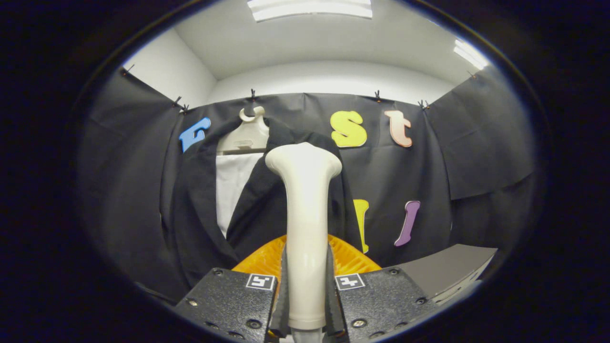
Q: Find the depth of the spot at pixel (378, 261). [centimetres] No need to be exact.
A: Close to 61 centimetres.
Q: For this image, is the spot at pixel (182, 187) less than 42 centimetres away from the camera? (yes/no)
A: Yes.
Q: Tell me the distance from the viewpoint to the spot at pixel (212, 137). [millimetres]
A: Maybe 291 millimetres.
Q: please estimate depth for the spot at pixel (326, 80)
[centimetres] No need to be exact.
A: Its depth is about 108 centimetres.
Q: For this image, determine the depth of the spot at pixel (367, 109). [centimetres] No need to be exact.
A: Maybe 79 centimetres.
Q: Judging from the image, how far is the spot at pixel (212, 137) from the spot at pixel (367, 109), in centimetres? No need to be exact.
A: Roughly 83 centimetres.
